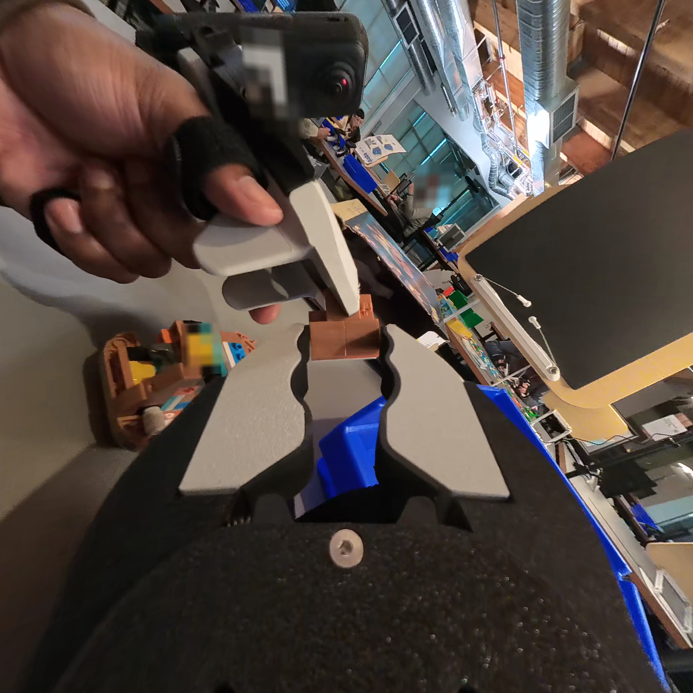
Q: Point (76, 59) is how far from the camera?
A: 105 mm from the camera.
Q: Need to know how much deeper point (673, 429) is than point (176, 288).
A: Something like 3197 mm.
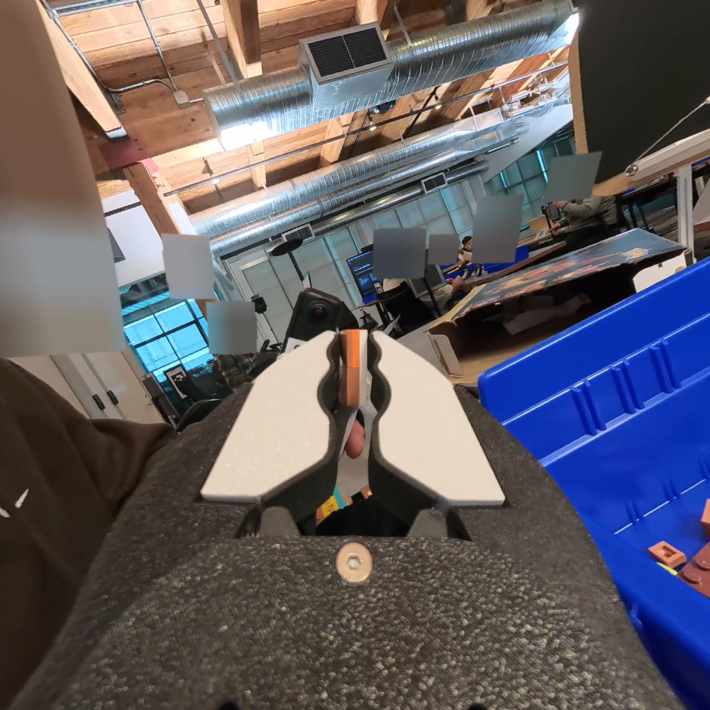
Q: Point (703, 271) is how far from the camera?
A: 152 mm from the camera.
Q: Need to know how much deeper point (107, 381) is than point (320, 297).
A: Something like 2796 mm.
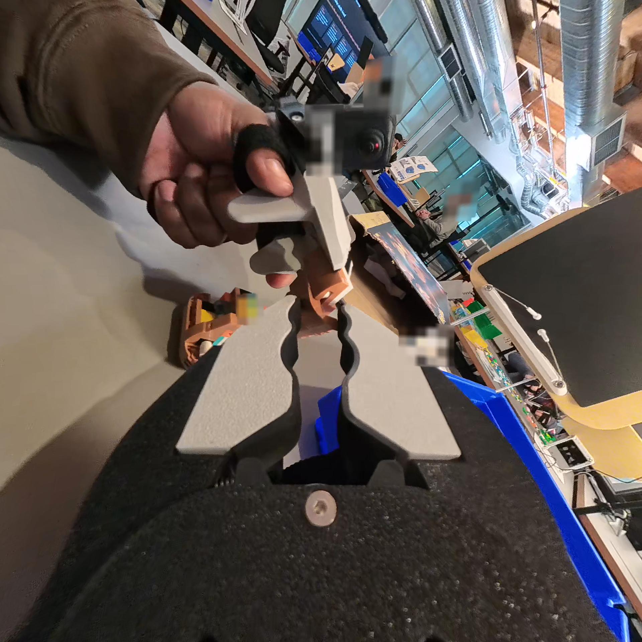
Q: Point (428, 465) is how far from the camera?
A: 62 mm from the camera.
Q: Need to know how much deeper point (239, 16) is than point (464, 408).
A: Something like 1598 mm.
